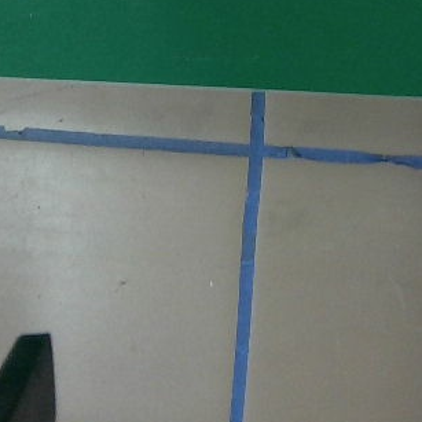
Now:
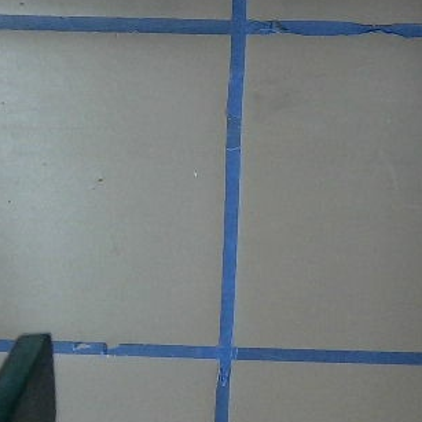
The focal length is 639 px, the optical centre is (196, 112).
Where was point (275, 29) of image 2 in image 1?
[290, 154]
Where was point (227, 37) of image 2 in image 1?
[245, 159]
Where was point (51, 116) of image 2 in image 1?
[81, 221]
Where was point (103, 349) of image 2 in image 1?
out of view
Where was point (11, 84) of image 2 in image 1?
[47, 191]
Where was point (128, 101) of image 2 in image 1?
[152, 212]
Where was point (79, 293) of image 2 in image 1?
[98, 387]
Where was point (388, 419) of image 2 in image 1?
out of view
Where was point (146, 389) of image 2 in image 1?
out of view
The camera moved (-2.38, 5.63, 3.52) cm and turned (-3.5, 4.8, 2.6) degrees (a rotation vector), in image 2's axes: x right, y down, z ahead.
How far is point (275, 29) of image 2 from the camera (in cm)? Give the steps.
Match in image 1: (290, 154)
Lens distortion: small
Corrected for the turn = (290, 154) rotated by (3.5, -4.8, -2.6) degrees = (237, 112)
Shift in y = 112 - 29 = 83 px
Pixels from centre = 112 - 112 = 0 px
Depth = (focal length × move down - pixels from centre × move ahead) / shift = (639 × 5.63 - 0 × 3.52) / 83 = (3597.57 - 0) / 83 = 3597.57 / 83 = 43.3 cm
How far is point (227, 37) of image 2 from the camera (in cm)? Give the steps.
Match in image 1: (245, 159)
Lens distortion: small
Corrected for the turn = (245, 159) rotated by (3.5, -4.8, -2.6) degrees = (193, 119)
Shift in y = 119 - 37 = 82 px
Pixels from centre = 119 - 112 = 7 px
Depth = (focal length × move down - pixels from centre × move ahead) / shift = (639 × 5.63 - 7 × 3.52) / 82 = (3597.57 - 24.64) / 82 = 3572.93 / 82 = 43.6 cm
